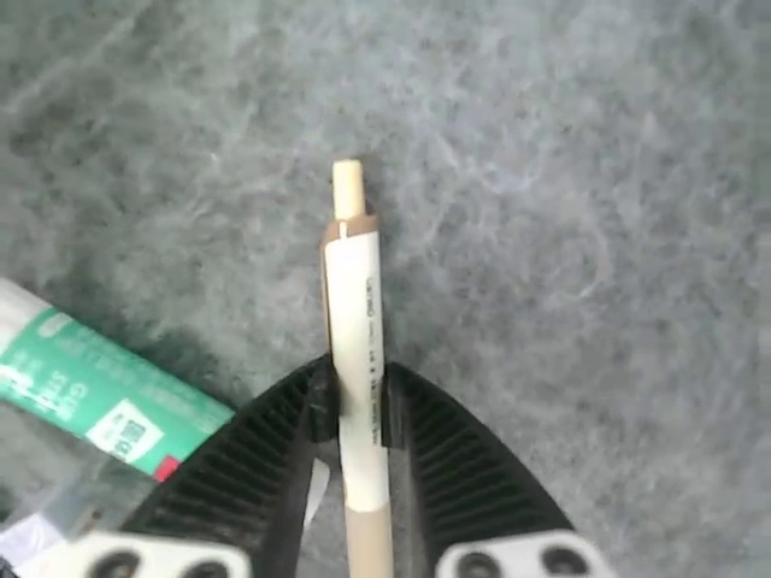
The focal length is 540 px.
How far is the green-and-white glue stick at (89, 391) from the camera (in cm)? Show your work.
Real size ≈ 2.2 cm
Endpoints: (67, 431), (117, 344)
Apparent size = √((117 - 67)² + (431 - 344)²) = 100 px
Depth = focal length · real size / apparent size = 540 · 2.2 / 100 = 11.9 cm
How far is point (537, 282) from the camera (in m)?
0.131
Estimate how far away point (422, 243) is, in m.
0.128
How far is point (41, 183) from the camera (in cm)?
12.2
